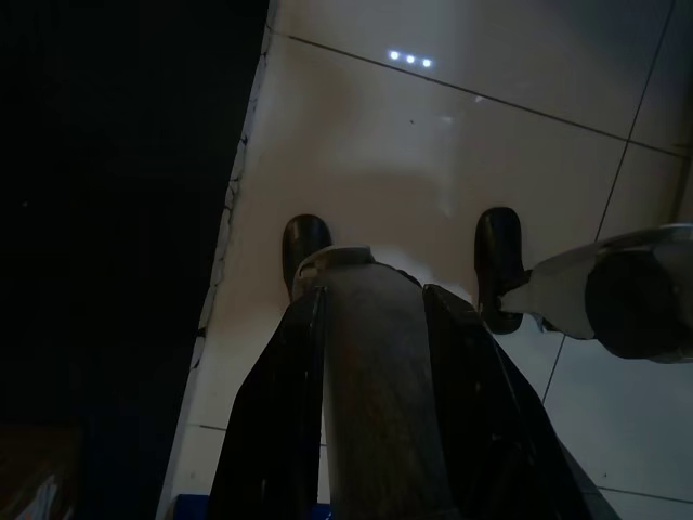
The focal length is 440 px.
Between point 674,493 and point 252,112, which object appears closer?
point 252,112

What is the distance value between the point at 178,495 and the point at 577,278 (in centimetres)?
61.4

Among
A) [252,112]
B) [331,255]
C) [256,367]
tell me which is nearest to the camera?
[256,367]

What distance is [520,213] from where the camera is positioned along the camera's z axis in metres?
0.672

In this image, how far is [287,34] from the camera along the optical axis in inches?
22.54

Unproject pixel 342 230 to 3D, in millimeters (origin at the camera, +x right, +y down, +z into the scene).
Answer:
(-11, -40, 623)

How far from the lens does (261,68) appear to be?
0.571 metres

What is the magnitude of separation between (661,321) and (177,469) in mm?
632

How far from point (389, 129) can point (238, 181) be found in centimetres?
22.0

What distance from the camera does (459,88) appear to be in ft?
2.055

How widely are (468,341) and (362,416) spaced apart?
4.5cm

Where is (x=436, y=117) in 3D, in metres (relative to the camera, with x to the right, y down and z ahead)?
(0.124, -0.202, 0.627)

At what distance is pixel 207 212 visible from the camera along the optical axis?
1.925 feet

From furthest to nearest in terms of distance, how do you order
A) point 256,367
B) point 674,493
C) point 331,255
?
point 674,493 → point 331,255 → point 256,367

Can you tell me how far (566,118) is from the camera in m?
0.659

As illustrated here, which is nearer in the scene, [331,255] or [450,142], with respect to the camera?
[331,255]

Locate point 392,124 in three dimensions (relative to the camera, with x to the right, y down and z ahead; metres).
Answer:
(0.059, -0.189, 0.617)

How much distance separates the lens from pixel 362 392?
121 mm

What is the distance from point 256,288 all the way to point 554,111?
51.3cm

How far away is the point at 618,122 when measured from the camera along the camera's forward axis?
67.6 centimetres

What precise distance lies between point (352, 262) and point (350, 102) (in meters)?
0.389

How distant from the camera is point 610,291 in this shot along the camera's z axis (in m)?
0.320

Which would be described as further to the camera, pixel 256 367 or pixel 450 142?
pixel 450 142
